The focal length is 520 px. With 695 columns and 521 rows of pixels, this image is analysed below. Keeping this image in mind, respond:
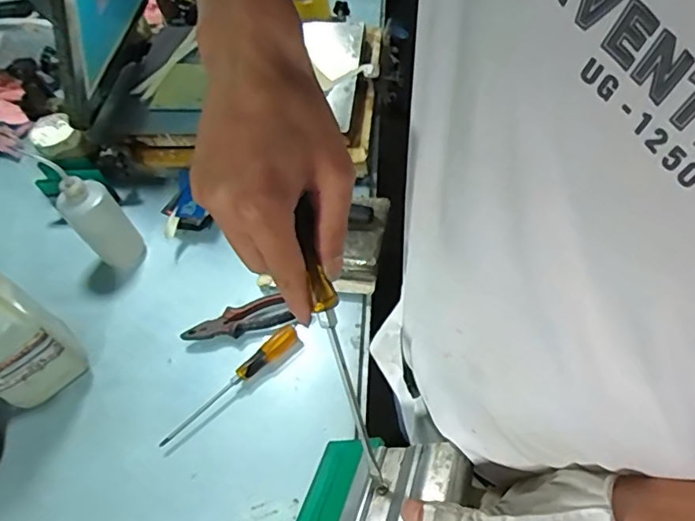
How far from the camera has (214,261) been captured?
938 mm

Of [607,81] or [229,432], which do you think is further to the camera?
[229,432]

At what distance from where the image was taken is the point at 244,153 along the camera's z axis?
10.92 inches

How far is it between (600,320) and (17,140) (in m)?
1.29

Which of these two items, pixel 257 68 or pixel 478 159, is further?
pixel 257 68

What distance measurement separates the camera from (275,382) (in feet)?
2.59

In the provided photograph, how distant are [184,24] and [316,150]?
1.07m

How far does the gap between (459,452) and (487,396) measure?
7.5 cm

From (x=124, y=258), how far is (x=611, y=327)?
0.89 meters

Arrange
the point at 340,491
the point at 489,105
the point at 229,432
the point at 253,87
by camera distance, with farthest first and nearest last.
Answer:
the point at 229,432 → the point at 340,491 → the point at 253,87 → the point at 489,105

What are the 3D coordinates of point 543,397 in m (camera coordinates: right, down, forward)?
(0.110, 0.076, 0.280)

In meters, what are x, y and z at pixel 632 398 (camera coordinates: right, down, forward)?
(0.140, 0.068, 0.241)

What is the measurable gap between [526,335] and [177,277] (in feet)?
2.54

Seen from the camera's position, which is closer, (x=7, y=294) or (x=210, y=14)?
(x=210, y=14)

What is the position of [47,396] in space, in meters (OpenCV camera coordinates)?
(-0.434, 0.201, 0.802)

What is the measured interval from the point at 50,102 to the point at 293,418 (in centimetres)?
71.9

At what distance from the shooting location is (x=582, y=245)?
21.2 centimetres

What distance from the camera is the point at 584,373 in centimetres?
25.1

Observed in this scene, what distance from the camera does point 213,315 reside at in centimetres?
86.2

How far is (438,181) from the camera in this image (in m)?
0.30

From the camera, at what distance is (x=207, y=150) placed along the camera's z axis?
297 millimetres

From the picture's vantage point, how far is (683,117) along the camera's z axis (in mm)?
153

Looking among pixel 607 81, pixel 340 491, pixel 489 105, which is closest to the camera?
pixel 607 81
